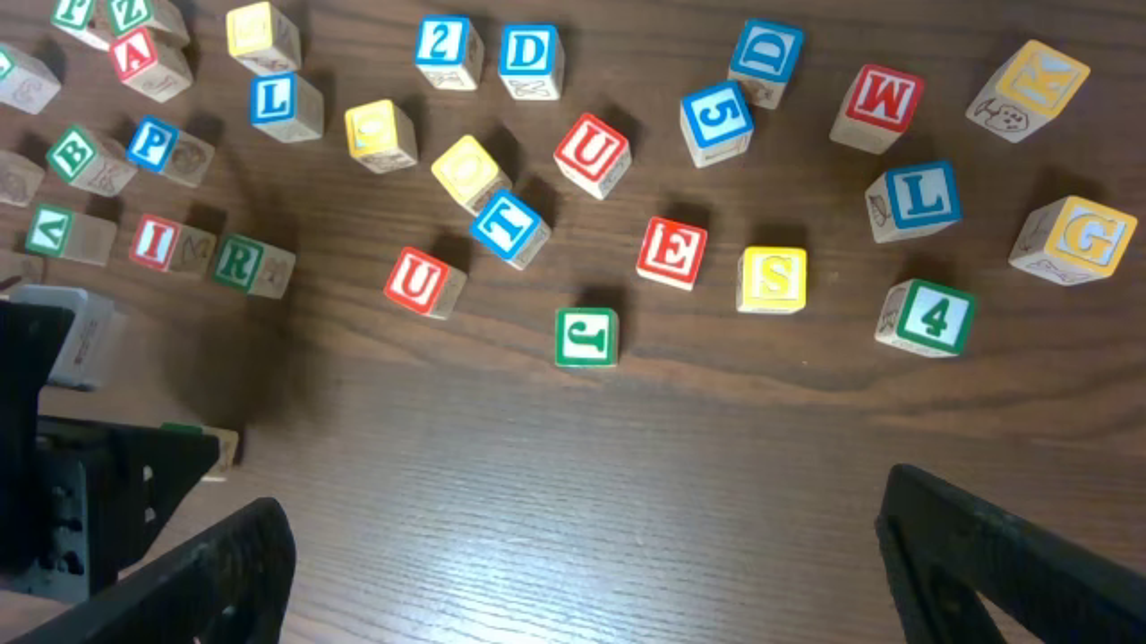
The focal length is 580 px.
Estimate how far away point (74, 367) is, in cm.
24.8
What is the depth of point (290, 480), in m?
0.356
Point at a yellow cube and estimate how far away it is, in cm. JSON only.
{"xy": [774, 267], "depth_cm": 28.8}
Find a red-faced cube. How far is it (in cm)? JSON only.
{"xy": [670, 258], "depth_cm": 29.7}
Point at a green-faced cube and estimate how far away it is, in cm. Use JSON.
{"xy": [928, 310], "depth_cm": 27.4}
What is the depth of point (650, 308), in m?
0.327
